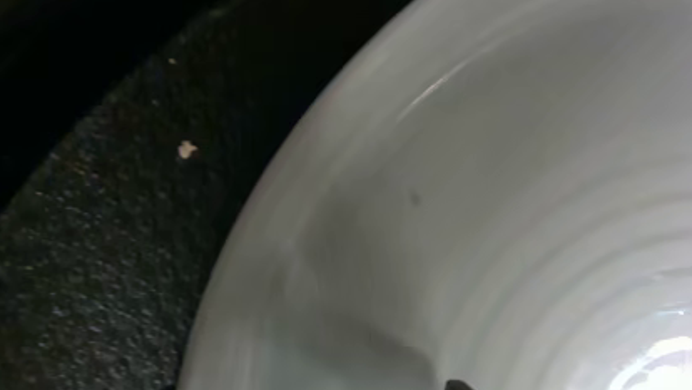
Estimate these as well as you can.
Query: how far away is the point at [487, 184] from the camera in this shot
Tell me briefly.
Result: Roughly 3.9 inches.
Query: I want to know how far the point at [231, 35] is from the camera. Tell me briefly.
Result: Roughly 3.5 inches.
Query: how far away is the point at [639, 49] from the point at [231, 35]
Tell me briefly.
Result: It's about 2.8 inches.
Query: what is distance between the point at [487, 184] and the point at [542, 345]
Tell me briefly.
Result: 1.3 inches
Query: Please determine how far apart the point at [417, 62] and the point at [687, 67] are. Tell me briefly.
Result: Somewhere around 2.0 inches.
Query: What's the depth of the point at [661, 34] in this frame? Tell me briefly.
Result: About 3.9 inches.
